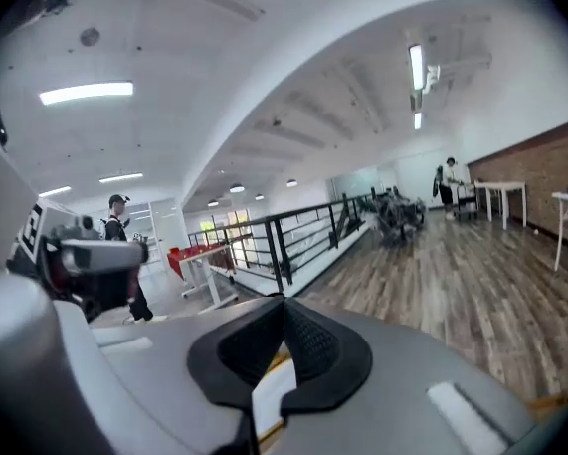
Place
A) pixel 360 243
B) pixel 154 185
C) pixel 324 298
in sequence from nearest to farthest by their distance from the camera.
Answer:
pixel 324 298
pixel 360 243
pixel 154 185

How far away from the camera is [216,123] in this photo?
6.488ft

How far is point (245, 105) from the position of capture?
1.393 m

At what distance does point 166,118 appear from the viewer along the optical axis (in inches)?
94.77

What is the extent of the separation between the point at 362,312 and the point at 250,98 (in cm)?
246.2

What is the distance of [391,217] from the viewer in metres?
3.246

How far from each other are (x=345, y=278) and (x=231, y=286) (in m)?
1.819

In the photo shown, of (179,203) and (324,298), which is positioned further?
(179,203)

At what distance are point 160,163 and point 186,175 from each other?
5.321ft

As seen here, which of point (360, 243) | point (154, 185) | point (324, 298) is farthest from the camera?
point (154, 185)

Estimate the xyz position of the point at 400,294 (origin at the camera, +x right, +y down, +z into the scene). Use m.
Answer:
(1.172, 0.683, 1.221)

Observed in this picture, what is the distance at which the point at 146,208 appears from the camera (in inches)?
153.78

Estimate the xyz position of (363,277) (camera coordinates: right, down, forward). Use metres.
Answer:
(1.035, 0.655, 1.773)

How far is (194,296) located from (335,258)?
2471 mm

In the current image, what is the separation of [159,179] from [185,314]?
470.1 centimetres

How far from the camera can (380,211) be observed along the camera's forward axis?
13.462 ft

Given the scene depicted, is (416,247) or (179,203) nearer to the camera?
(416,247)

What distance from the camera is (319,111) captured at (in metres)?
3.389

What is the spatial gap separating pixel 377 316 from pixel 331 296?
0.572 metres

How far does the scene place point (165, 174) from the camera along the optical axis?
4221 millimetres

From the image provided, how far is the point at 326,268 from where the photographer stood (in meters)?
2.238

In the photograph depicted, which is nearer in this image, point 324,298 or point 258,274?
point 324,298

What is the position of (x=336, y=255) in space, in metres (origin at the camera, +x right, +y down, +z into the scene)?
(0.939, 0.500, 2.570)
